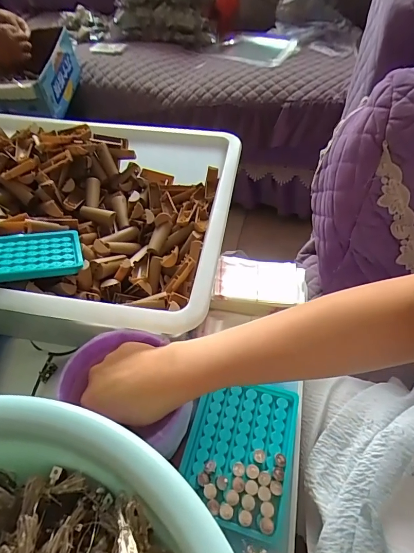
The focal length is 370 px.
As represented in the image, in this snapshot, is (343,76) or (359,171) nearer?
(359,171)

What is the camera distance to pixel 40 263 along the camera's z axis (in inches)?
14.31

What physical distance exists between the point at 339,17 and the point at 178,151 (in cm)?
92.3

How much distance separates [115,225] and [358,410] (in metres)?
0.357

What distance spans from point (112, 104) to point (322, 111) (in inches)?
24.30

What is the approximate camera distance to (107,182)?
19.93 inches

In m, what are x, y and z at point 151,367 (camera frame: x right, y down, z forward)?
(-0.042, 0.070, 0.284)

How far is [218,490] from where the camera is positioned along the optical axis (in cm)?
32.4

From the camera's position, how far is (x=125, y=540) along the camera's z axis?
0.222m

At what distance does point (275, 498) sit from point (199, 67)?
1137mm

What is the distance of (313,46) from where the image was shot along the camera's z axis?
1119 millimetres

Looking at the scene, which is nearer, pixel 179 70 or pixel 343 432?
pixel 343 432

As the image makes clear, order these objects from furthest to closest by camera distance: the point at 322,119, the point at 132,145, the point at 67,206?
the point at 322,119
the point at 132,145
the point at 67,206

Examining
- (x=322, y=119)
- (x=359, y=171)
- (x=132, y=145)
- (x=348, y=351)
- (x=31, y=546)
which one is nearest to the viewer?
(x=31, y=546)

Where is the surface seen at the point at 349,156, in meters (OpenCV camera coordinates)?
(0.166, -0.139, 0.434)

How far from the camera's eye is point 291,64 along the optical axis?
3.463ft

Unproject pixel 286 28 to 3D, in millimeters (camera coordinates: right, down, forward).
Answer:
(248, -779, 1169)

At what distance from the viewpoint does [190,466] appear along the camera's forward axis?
1.110 feet

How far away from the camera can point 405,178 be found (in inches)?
15.58

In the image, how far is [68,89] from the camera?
101.1cm

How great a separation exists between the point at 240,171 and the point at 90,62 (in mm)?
564

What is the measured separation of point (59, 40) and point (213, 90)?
0.439 m
